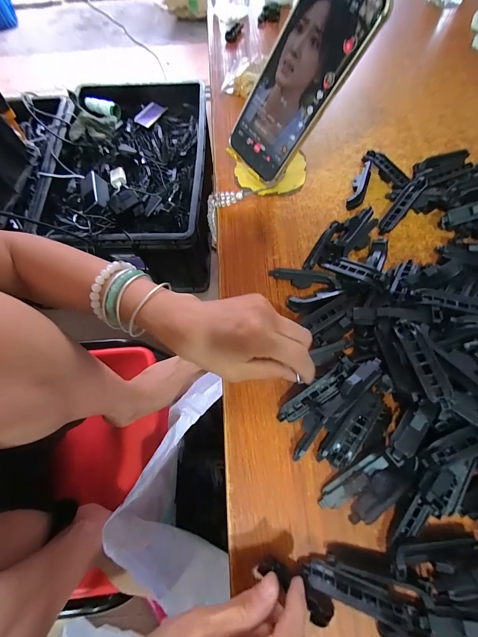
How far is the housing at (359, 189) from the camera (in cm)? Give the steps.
Opposite edges: (367, 161), (351, 210)
Physical size ≈ 6.3 cm
Apparent size = √((367 − 351)² + (210 − 161)²) = 52 px
Focal length ≈ 280 px
Depth = focal length × physical size / apparent size = 280 × 6.3 / 52 = 33.9 cm
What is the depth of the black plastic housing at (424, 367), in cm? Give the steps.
Opposite edges: (404, 322), (444, 402)
Physical size ≈ 7.3 cm
Apparent size = √((444 − 404)² + (402 − 322)²) = 89 px
Depth = focal length × physical size / apparent size = 280 × 7.3 / 89 = 23.0 cm
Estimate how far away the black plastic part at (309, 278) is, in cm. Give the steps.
Opposite edges: (269, 275), (337, 279)
Physical size ≈ 7.3 cm
Apparent size = √((337 − 269)² + (279 − 275)²) = 68 px
Depth = focal length × physical size / apparent size = 280 × 7.3 / 68 = 30.1 cm
